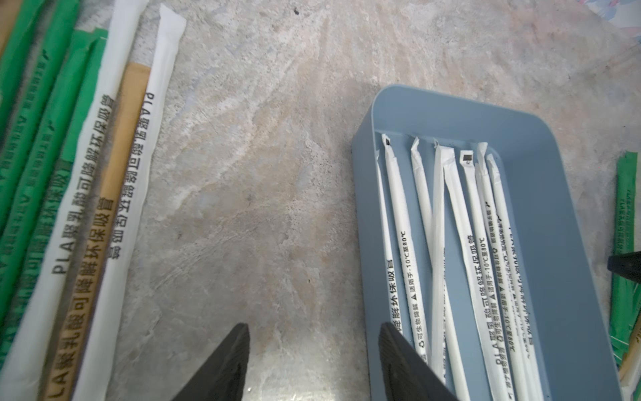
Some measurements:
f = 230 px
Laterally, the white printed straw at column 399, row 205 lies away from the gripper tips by 60mm right.
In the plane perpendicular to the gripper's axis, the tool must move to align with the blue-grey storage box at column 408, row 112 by 69mm right and 69mm up.
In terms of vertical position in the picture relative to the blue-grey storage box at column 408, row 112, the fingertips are further down.
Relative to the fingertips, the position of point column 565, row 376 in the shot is lower.
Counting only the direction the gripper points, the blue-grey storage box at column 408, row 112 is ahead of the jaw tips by 116mm.
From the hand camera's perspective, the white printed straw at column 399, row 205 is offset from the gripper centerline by 12mm up.
